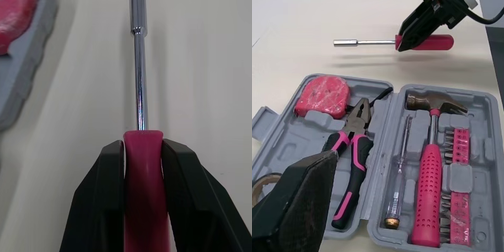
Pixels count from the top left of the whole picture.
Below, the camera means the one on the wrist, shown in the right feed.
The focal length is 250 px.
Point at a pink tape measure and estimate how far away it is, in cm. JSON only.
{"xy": [321, 96], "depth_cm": 29.6}
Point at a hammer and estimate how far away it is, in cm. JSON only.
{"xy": [428, 191], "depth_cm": 22.5}
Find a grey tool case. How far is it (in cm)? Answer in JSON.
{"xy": [489, 172], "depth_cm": 25.5}
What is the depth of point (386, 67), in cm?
37.4
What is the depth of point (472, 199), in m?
0.238
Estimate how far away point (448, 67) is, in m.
0.373
